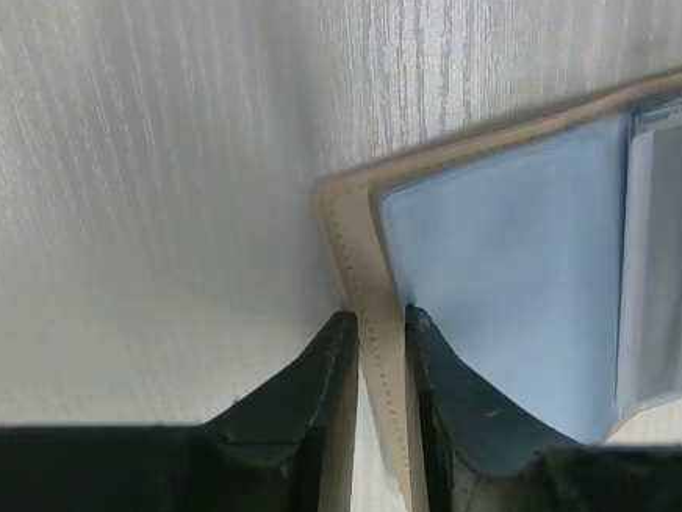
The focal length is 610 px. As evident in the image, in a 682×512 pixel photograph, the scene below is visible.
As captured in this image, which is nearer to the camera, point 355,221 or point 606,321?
point 355,221

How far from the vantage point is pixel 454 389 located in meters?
0.09

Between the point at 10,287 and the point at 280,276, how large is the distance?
0.06 metres

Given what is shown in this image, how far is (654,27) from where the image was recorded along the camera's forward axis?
134mm

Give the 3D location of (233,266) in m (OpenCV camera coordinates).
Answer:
(-0.024, 0.002, 0.138)

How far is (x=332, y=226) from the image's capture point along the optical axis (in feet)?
0.45

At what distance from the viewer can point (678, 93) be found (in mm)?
141

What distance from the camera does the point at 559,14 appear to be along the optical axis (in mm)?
128

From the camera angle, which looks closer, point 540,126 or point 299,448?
point 299,448

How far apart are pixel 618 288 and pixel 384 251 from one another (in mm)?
68

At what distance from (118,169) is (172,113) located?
0.02 metres

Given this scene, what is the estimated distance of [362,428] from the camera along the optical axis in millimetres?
166

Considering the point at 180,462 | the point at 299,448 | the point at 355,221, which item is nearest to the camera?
the point at 180,462

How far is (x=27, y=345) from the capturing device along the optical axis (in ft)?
0.44

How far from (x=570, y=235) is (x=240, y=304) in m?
0.08

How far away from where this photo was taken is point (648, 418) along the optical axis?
0.629ft

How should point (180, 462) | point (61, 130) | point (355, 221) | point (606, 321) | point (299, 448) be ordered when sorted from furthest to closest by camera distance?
point (606, 321) > point (355, 221) > point (61, 130) > point (299, 448) > point (180, 462)

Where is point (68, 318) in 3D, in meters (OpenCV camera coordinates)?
(-0.059, 0.013, 0.135)

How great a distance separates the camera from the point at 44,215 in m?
0.12

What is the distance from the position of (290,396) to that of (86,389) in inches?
2.86

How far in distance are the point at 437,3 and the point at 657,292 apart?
10.0 centimetres

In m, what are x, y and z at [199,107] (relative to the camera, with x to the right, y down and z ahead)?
(-0.028, -0.029, 0.121)

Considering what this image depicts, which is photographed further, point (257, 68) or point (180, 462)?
point (257, 68)
